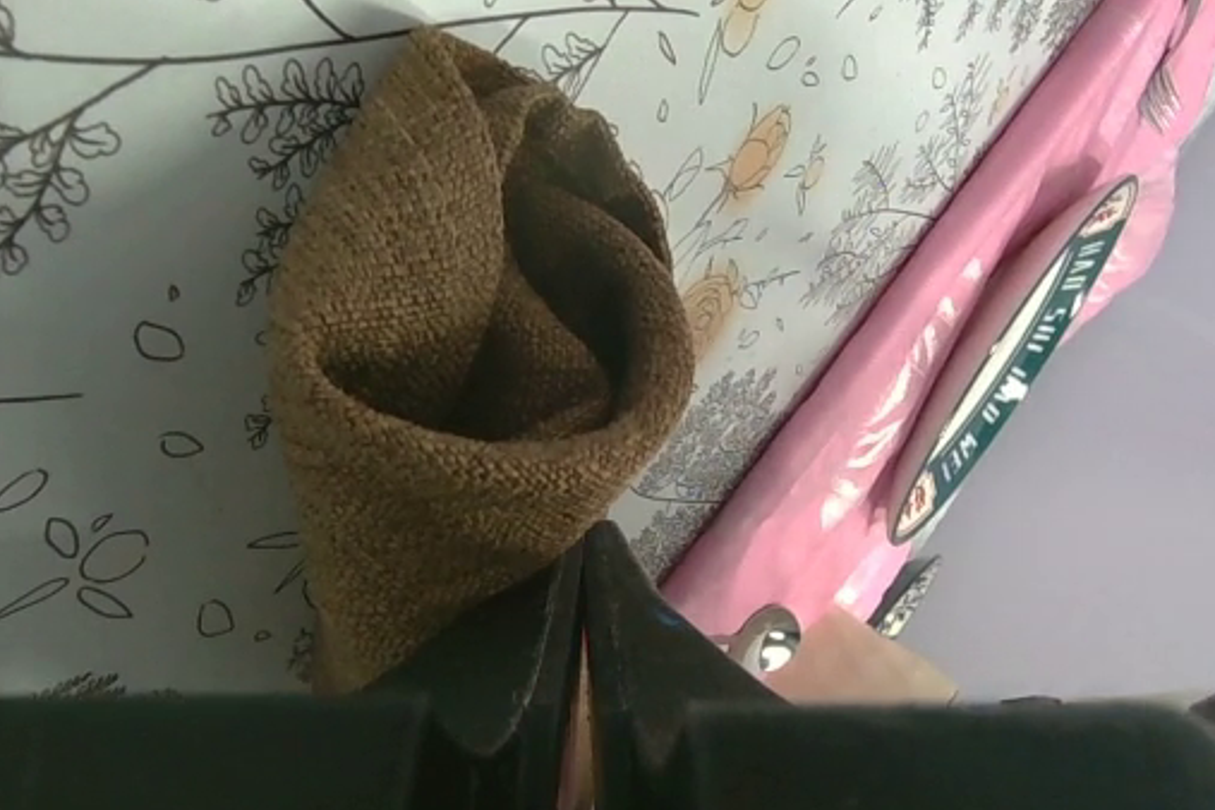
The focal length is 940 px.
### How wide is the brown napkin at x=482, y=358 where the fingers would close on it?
4.7 centimeters

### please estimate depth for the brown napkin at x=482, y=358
11.0 centimeters

